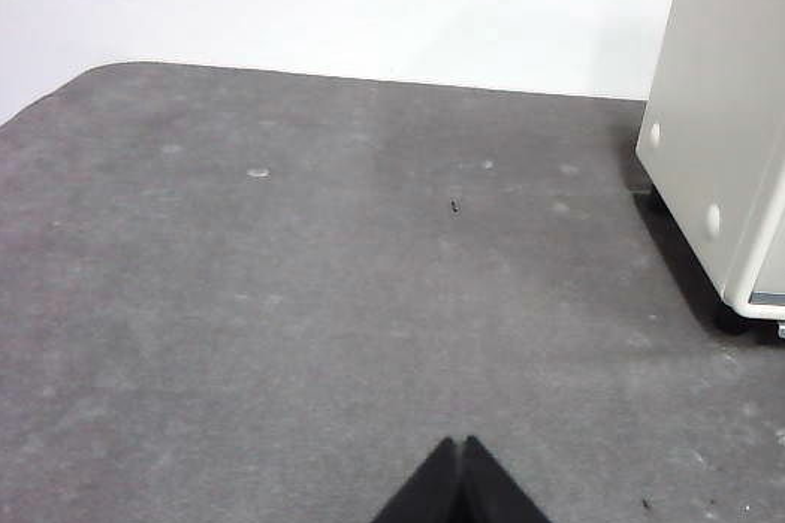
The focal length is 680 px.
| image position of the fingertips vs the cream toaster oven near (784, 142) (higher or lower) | Lower |
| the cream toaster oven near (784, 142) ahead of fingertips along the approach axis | 195 millimetres |
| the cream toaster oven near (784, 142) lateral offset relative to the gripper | 139 millimetres to the right |
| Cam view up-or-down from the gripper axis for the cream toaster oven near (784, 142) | Up |
